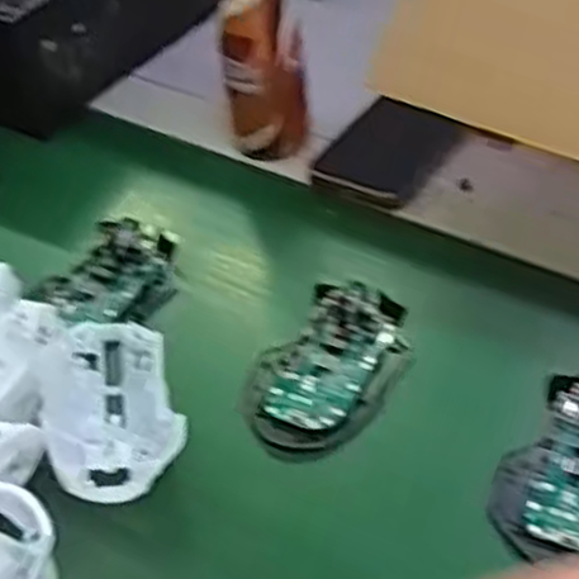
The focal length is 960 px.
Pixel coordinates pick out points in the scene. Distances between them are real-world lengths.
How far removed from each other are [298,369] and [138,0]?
356 mm

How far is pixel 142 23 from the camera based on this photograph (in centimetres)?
76.1

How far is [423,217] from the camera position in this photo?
0.627m

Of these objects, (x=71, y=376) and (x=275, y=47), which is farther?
(x=275, y=47)

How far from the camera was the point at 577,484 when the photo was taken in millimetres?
457

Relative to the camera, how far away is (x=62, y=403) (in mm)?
511

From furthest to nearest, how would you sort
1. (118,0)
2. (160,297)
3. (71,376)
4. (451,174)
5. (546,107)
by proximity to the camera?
(118,0)
(451,174)
(160,297)
(71,376)
(546,107)

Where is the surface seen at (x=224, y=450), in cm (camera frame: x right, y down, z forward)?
(-5.0, 12.5, 73.9)

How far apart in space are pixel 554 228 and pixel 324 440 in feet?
0.754

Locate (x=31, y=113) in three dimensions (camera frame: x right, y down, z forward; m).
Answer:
(-0.192, -0.130, 0.747)

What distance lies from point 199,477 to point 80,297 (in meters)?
0.200

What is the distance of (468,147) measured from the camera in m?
0.670

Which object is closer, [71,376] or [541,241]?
[71,376]

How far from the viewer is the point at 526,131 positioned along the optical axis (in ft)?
1.528

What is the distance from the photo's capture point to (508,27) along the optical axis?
46.1 centimetres

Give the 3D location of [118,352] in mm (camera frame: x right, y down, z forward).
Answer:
(-95, 36, 538)

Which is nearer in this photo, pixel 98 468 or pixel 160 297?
pixel 98 468

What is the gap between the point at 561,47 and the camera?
0.461 m

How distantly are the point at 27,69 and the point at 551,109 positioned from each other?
1.340 ft

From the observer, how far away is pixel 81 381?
0.519m

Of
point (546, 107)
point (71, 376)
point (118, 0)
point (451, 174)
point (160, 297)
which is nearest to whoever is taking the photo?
point (546, 107)

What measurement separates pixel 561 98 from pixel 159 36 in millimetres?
408

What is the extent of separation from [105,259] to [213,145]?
0.200 metres
